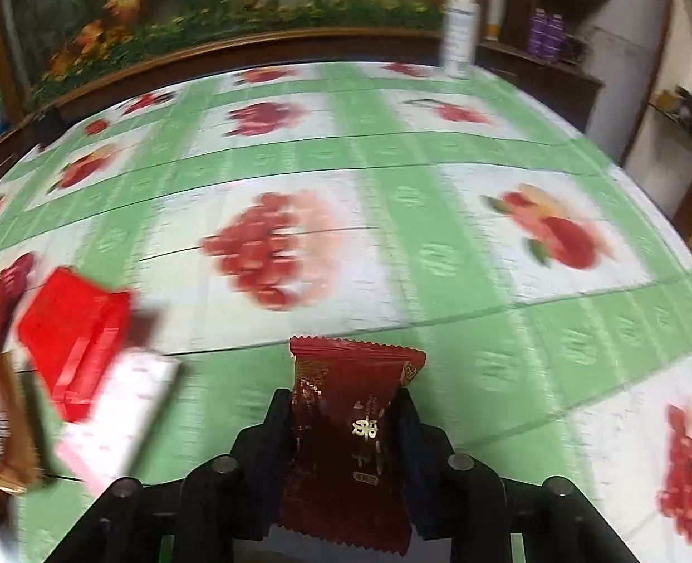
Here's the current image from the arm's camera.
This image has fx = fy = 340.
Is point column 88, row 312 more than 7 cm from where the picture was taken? yes
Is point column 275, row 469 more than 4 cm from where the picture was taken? yes
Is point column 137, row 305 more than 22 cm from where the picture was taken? no
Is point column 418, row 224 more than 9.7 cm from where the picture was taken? yes
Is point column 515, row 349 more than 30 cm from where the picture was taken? no
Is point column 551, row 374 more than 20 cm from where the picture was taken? no
